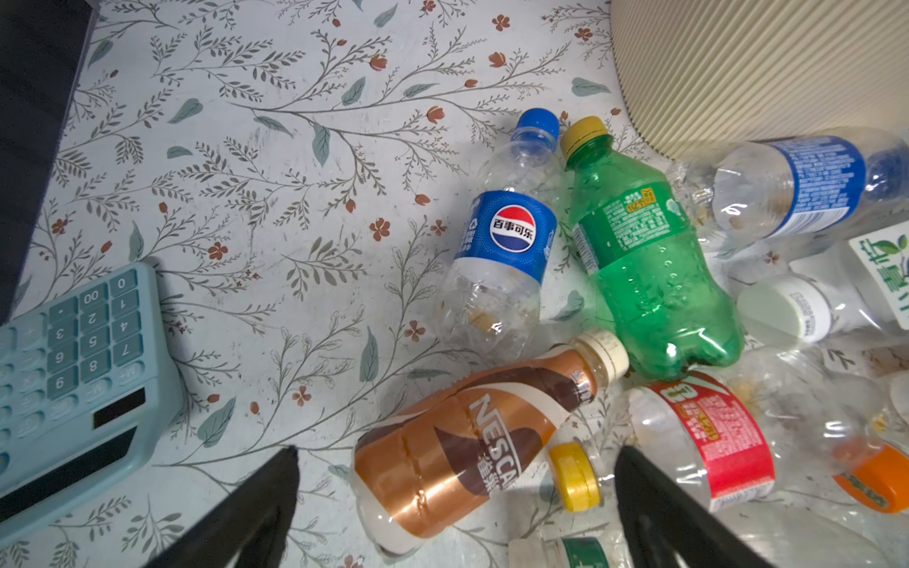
How far are the tips of the gripper jaws from the green bottle at 636,237?
0.150m, roughly.
What move do the gripper fingers need, in their own frame, to reach the blue-labelled bottle at 487,304?
0.019m to the right, 0.004m up and 0.083m forward to get there.
How big is the sideways gap from the hand to the calculator at 90,379, and which way?
About 0.233m to the left, I think.
